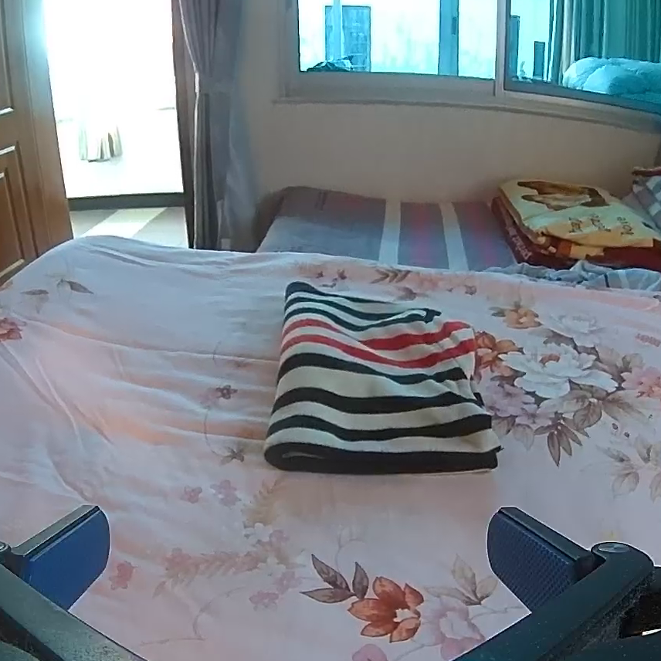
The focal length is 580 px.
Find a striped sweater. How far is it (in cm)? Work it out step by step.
Pixel: (375, 380)
Edges: (278, 373), (480, 402)
Size in the image = √((480 − 278)² + (402 − 373)²) = 204 px
Actual size ≈ 20.2 cm
Depth = focal length × actual size / size in the image = 580 × 20.2 / 204 = 57.4 cm
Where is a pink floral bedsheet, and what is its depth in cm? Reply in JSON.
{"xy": [113, 380], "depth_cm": 62.5}
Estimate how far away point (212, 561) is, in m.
0.423
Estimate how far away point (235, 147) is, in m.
2.063
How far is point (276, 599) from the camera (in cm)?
39.5
